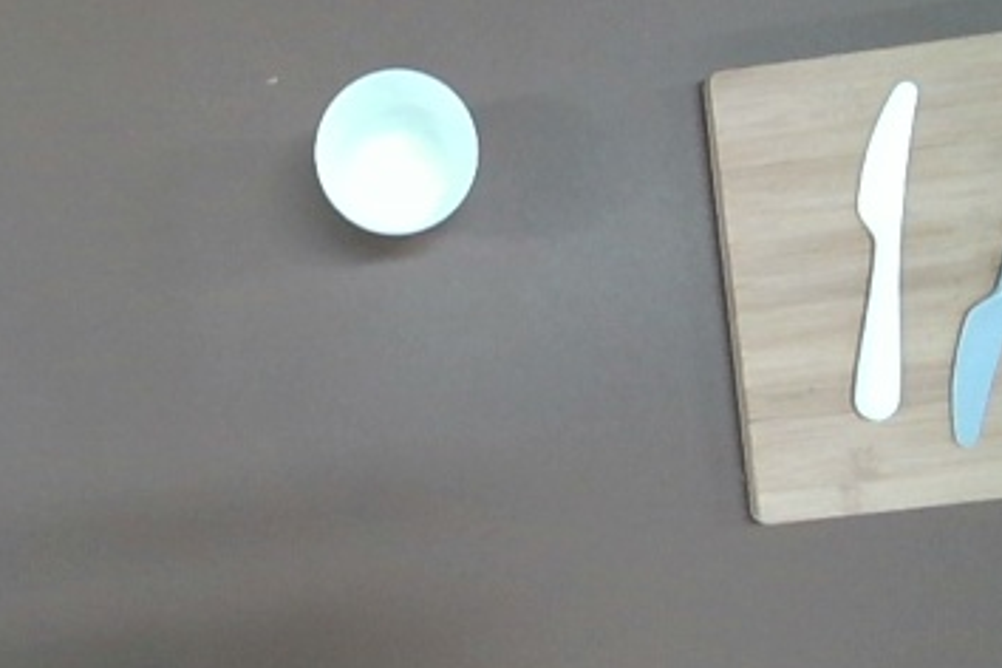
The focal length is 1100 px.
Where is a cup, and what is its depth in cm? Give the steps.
Location: (394, 140)
Opposite edges: (396, 69), (396, 233)
Size in the image = 233 - 69 = 164 px
Actual size ≈ 7.9 cm
Distance = focal length · actual size / size in the image = 1100 · 7.9 / 164 = 53.0 cm
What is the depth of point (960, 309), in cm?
56.4
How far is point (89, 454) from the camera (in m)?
0.611
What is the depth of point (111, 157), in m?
0.603
